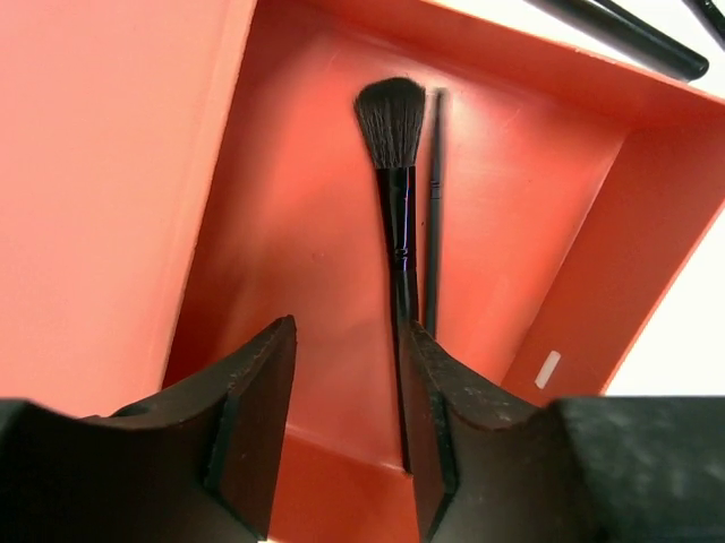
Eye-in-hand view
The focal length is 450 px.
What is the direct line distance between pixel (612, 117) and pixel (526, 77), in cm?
About 3.6 cm.
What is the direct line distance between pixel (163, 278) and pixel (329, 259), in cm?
About 7.7 cm.
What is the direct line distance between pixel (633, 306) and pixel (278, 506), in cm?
About 14.7 cm.
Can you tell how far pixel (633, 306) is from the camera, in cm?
About 12.8 cm.
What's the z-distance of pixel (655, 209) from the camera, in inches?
About 5.2 in.
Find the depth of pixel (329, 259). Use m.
About 0.193 m.
